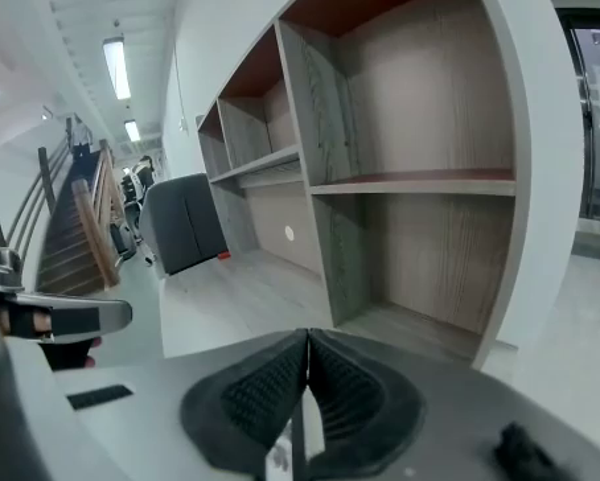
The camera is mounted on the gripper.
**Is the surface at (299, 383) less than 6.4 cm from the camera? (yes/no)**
no

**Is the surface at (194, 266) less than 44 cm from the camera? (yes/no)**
no

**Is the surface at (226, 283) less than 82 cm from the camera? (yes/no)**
yes

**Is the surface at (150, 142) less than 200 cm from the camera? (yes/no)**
no

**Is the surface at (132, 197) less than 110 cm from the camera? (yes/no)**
no

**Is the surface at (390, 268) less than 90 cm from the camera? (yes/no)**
yes

